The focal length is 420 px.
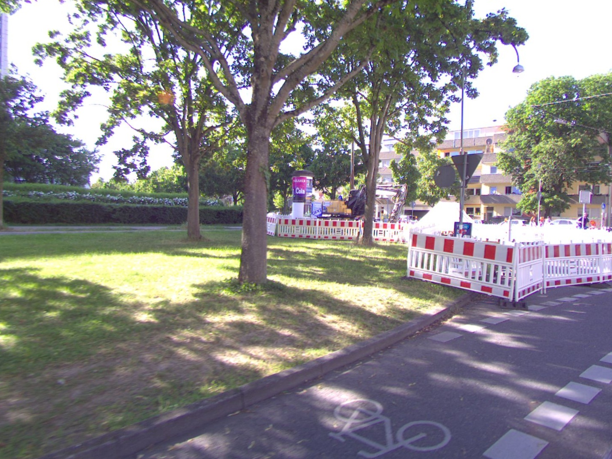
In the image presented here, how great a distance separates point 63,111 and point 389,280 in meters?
12.1

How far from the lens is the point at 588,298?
820cm

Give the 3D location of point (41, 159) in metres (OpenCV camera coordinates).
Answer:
(-24.52, -6.27, 38.89)

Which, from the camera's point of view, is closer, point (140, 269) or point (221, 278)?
point (221, 278)

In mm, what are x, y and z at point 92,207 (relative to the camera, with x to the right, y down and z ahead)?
(-13106, -1314, 25859)

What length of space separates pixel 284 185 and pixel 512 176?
101 feet

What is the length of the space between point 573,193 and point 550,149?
611cm

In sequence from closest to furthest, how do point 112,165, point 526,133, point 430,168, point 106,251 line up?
point 106,251 → point 112,165 → point 526,133 → point 430,168

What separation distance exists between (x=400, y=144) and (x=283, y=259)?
9953mm

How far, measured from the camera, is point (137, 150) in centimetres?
1943

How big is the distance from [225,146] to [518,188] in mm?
43903

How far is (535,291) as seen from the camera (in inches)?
352

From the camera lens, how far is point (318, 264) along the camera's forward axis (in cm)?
1081

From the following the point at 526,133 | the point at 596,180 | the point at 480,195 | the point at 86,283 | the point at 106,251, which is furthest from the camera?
the point at 480,195

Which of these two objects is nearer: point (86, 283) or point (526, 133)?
point (86, 283)

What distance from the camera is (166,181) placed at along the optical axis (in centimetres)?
6679

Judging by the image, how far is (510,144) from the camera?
52521mm

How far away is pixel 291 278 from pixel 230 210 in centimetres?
2617

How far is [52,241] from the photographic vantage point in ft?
48.8

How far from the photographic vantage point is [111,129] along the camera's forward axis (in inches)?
723

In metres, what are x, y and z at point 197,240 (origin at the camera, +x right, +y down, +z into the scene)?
(-4.39, 0.42, 17.04)

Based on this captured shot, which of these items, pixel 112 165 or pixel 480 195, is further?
pixel 480 195

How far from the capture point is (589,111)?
44.1m
